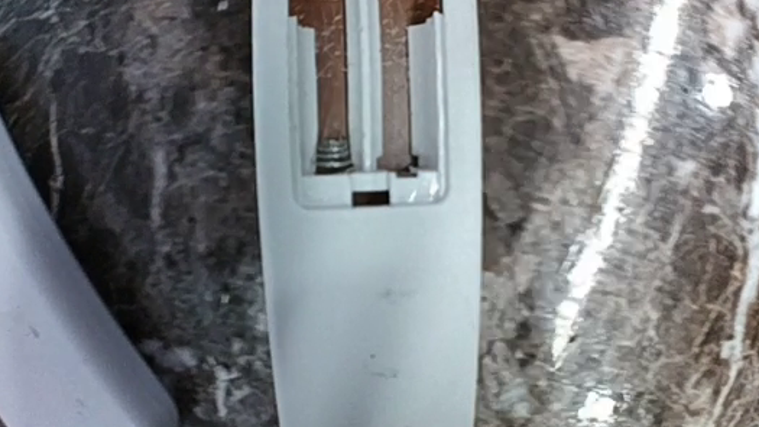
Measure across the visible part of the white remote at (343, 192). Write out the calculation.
Physical size ≈ 3.5 cm
Edges: (257, 195), (481, 189)
Apparent size = √((481 - 257)² + (195 - 189)²) = 224 px
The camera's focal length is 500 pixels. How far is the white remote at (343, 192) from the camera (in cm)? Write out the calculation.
Depth = focal length · physical size / apparent size = 500 · 3.5 / 224 = 7.8 cm
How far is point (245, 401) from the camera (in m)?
0.109
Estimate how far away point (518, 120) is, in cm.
9.3
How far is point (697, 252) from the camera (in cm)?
9.1
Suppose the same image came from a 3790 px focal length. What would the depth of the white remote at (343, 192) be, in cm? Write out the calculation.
Depth = focal length · physical size / apparent size = 3790 · 3.5 / 224 = 59.2 cm
